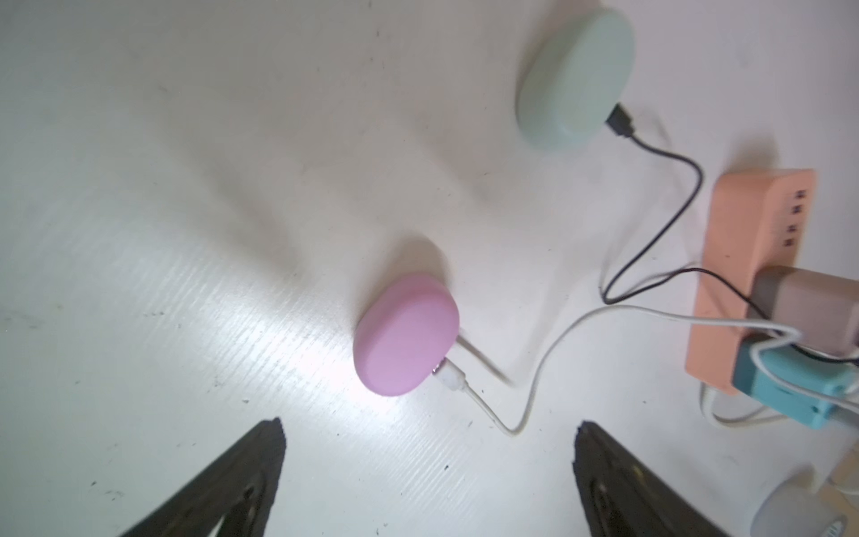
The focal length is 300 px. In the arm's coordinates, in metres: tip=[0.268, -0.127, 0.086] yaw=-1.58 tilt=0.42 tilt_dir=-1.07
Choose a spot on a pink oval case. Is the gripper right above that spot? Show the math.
Pink oval case: pixel (407, 330)
Spot straight below the gripper: (385, 348)
Offset right in the image ≈ 0.011 m
Offset up in the image ≈ 0.007 m
Image right, in the arm's axes = (cos(yaw), sin(yaw)) = (cos(-1.58), sin(-1.58)) = (-0.009, -1.000)
Image up, in the arm's axes = (-sin(yaw), cos(yaw)) = (1.000, -0.009)
Move = offset right · image right + offset up · image up = 0.011 · (-0.009, -1.000) + 0.007 · (1.000, -0.009) = (0.007, -0.011) m
Target = tip + move = (0.268, -0.127) + (0.007, -0.011) = (0.275, -0.138) m
Distance to move = √(0.007² + (-0.011)²) = 0.013 m
Lined up (within 0.02 m)? 0.013 < 0.02, so yes
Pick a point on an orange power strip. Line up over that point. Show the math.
Orange power strip: pixel (762, 202)
Spot straight below the gripper: (385, 348)
Offset right in the image ≈ 0.246 m
Offset up in the image ≈ 0.061 m
Image right, in the arm's axes = (cos(yaw), sin(yaw)) = (cos(-1.58), sin(-1.58)) = (-0.009, -1.000)
Image up, in the arm's axes = (-sin(yaw), cos(yaw)) = (1.000, -0.009)
Move = offset right · image right + offset up · image up = 0.246 · (-0.009, -1.000) + 0.061 · (1.000, -0.009) = (0.059, -0.247) m
Target = tip + move = (0.268, -0.127) + (0.059, -0.247) = (0.327, -0.374) m
Distance to move = √(0.059² + (-0.247)²) = 0.254 m
Lined up before moving (within 0.02 m)? 0.254 ≥ 0.02, so no
